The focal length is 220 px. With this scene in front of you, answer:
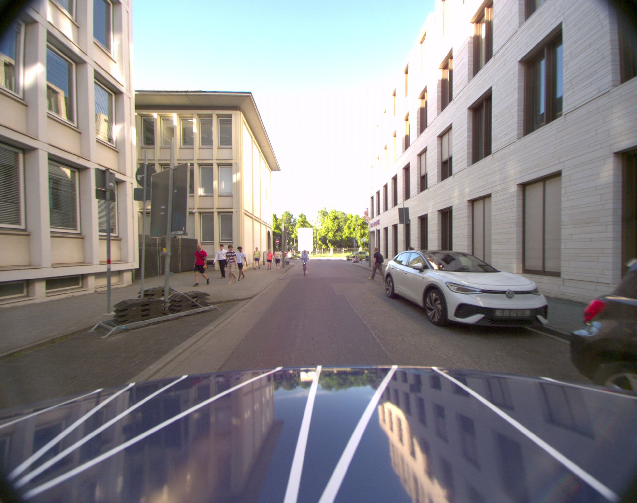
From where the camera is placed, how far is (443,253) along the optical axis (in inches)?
482

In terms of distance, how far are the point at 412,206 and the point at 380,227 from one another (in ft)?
24.8

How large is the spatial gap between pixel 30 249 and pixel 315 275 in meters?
11.9

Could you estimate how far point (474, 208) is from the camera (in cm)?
978

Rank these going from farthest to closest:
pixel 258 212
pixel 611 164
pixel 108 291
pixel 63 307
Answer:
pixel 258 212 → pixel 108 291 → pixel 63 307 → pixel 611 164

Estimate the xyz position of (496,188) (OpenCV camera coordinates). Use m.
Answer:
(6.59, -2.44, 8.33)

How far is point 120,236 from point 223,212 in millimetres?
7302

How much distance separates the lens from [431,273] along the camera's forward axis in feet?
16.6

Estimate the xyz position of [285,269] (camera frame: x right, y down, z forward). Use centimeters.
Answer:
(-284, 133, 1874)

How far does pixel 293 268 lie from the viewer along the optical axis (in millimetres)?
21820

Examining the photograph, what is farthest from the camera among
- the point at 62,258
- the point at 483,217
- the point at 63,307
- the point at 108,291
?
the point at 483,217

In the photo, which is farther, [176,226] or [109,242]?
[109,242]

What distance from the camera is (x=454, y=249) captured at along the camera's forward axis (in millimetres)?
10859

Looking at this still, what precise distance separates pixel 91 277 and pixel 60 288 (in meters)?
0.69

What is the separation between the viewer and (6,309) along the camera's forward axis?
5122 mm

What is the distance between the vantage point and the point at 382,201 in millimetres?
22022

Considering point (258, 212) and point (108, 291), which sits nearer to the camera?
point (108, 291)

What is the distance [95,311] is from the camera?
5754 mm

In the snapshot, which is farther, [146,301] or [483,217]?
[483,217]

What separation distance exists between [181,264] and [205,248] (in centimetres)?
242

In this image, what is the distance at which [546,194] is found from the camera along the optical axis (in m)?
6.77

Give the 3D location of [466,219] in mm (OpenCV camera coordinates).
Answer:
(6564, -1521, 10011)

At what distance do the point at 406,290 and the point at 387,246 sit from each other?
54.2 feet
